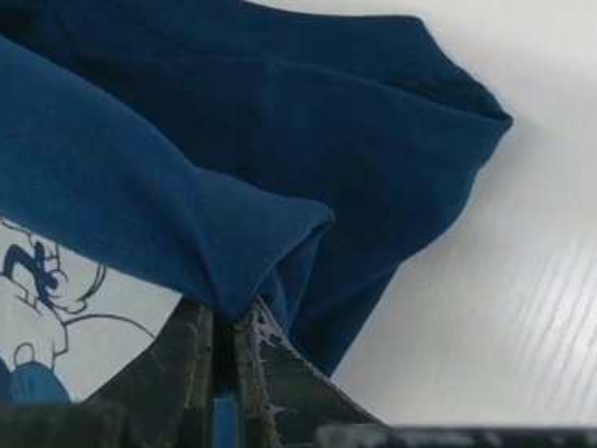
The camera's distance to pixel (517,71) comes out to 238 mm.
Pixel (377,240) sits 238 mm from the camera.
The estimated depth of pixel (347,122) from the camera is 239 mm.
